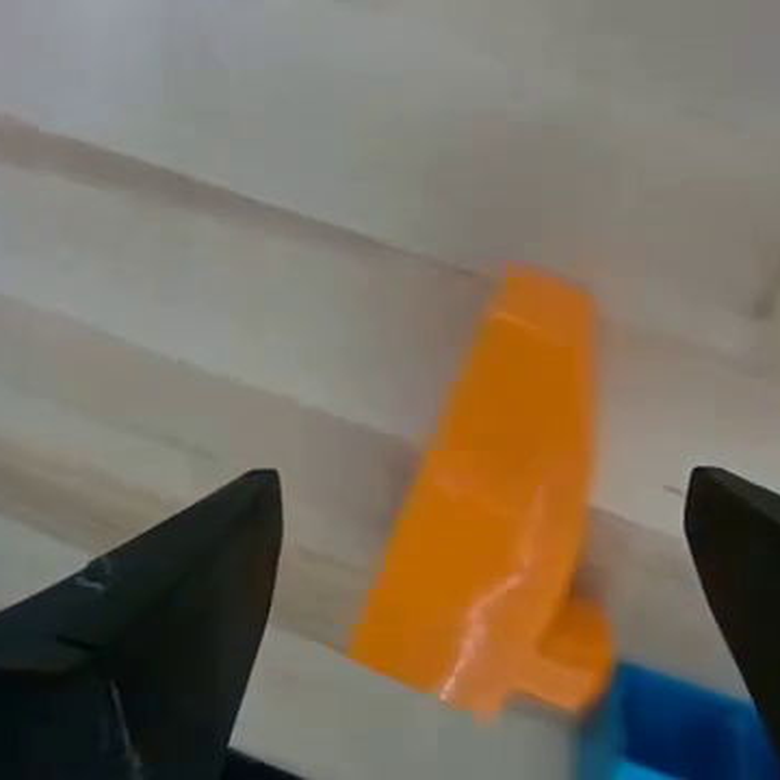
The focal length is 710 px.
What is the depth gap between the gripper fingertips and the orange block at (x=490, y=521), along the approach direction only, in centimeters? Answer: 3.1cm.
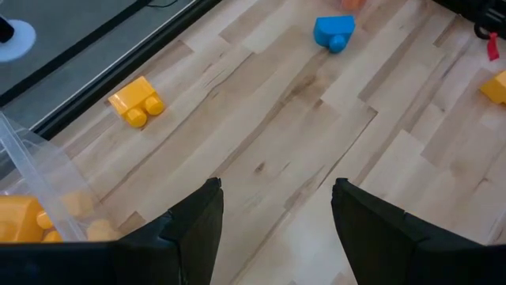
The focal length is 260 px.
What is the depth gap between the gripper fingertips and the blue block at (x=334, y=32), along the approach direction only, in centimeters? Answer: 37.4cm.
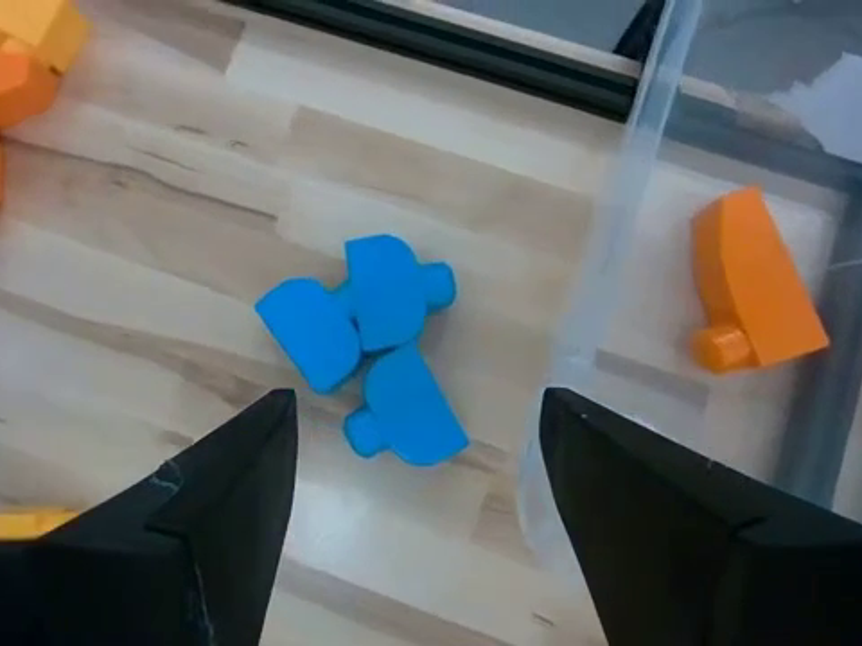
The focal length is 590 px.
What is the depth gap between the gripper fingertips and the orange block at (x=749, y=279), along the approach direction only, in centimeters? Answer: 20.7cm.
